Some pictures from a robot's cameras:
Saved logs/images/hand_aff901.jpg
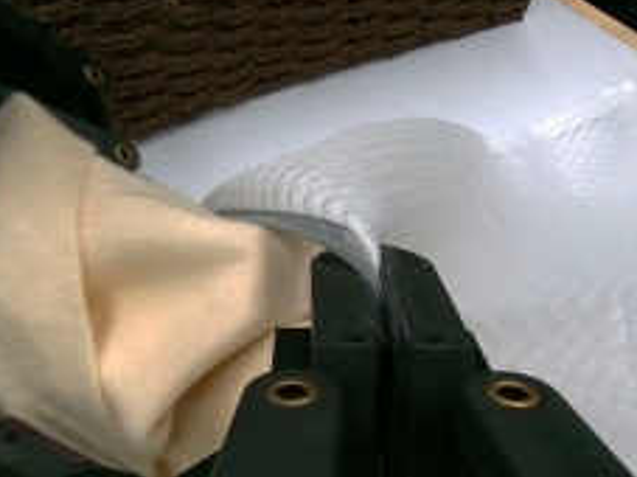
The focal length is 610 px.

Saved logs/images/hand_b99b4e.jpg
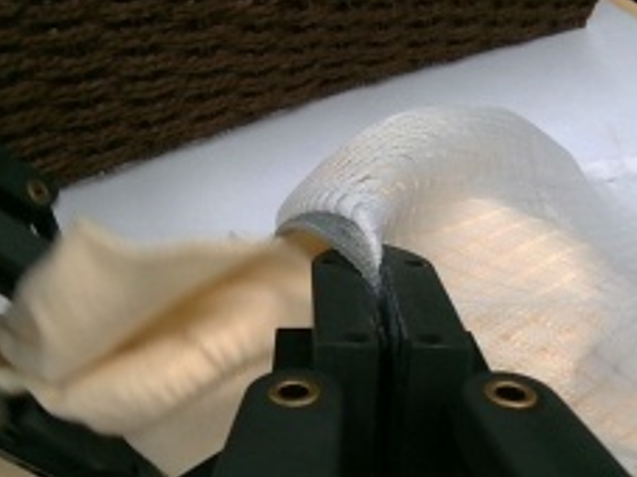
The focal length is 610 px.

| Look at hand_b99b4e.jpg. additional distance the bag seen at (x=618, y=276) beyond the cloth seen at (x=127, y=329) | 120 mm. |
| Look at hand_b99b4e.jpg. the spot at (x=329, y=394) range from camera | 71 mm. |
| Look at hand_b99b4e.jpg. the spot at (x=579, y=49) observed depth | 379 mm. |
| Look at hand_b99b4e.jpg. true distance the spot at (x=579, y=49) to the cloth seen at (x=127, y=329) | 345 mm. |
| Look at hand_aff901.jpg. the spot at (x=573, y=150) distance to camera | 315 mm. |
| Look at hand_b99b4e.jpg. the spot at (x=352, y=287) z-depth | 95 mm. |
